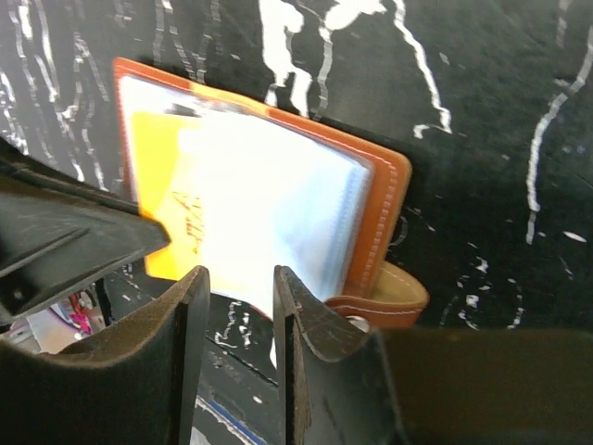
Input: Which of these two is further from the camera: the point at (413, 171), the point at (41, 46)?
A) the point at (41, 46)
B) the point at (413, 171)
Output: A)
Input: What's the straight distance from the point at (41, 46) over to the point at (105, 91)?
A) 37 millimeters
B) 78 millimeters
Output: B)
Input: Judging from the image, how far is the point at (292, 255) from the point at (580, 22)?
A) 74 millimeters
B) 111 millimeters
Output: B)
